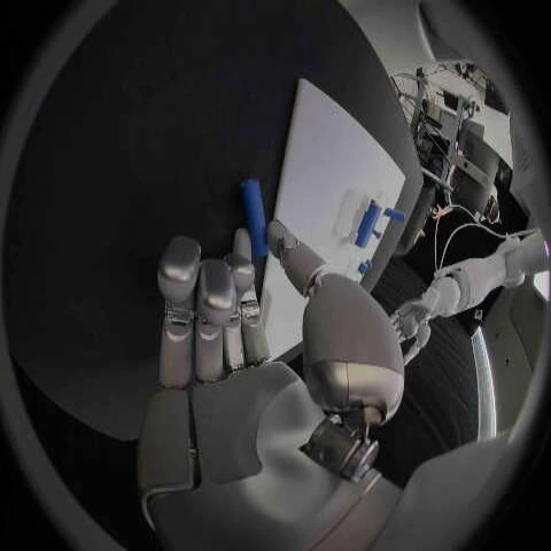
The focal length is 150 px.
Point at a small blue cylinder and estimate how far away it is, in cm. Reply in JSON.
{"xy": [253, 217], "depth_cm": 11.7}
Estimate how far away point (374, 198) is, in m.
0.224
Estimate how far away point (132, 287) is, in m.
0.096
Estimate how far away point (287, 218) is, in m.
0.149
